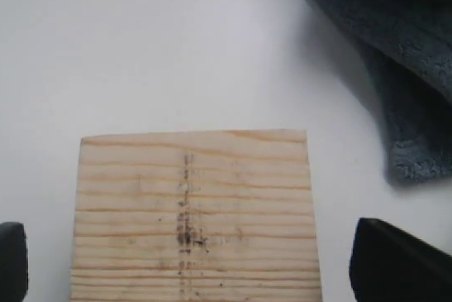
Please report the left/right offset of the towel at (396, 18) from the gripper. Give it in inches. 4.0 inches to the right
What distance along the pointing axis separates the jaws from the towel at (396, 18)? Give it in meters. 0.112 meters
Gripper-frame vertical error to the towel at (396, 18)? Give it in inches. 2.5 inches up
